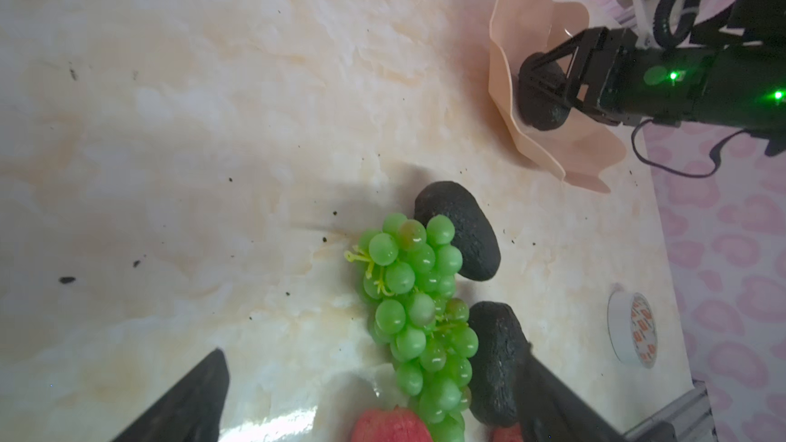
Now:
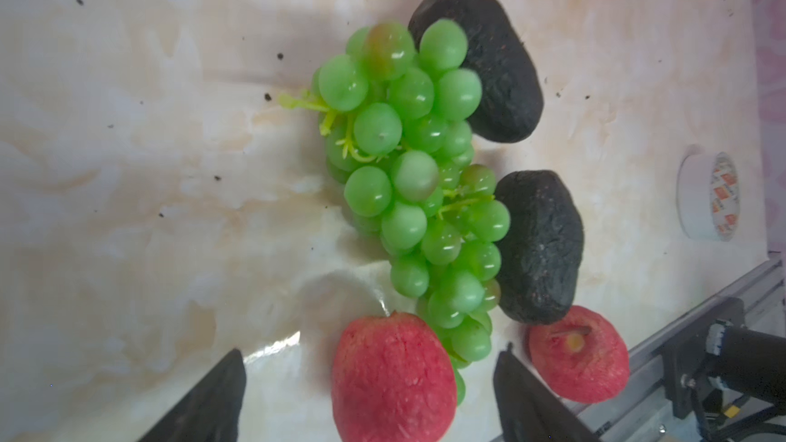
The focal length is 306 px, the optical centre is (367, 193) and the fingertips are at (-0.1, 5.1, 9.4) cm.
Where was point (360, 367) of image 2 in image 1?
out of view
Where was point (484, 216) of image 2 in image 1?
[462, 338]
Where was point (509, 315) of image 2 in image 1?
[476, 417]
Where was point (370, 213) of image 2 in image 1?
[390, 332]
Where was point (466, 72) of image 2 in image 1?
[454, 248]
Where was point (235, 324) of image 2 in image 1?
[283, 406]
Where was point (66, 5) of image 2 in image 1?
[223, 181]
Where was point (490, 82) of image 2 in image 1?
[466, 246]
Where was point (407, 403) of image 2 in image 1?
out of view
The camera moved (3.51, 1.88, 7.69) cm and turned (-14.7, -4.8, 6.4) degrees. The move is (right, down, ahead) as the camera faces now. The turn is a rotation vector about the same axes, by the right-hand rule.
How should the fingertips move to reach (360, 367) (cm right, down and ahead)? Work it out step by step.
Same point in image 1: out of view, so can't triangulate
Depth by eye ≈ 12.1 cm
Right of the camera ≈ -0.3 cm
Down from the camera ≈ 6.4 cm
From the fingertips = (right, down, depth) − fingertips = (-0.3, 6.4, 12.1) − (-0.1, 5.1, 9.4) = (-0.2, 1.3, 2.7) cm
Would closing now pinch that exact spot? no
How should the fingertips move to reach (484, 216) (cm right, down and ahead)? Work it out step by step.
Same point in image 1: (462, 338)
Lens distortion: small, but non-square pixels can throw off triangulation
Depth by eye ≈ 13.7 cm
Right of the camera = (x − centre x) × depth / focal length = (484 − 367) × 13.7 / 306 = 5.2 cm
Down from the camera = (y − centre y) × depth / focal length = (216 − 193) × 13.7 / 306 = 1.0 cm
From the fingertips = (right, down, depth) − fingertips = (5.2, 1.0, 13.7) − (-0.1, 5.1, 9.4) = (5.3, -4.1, 4.3) cm
Would closing now pinch that exact spot? no
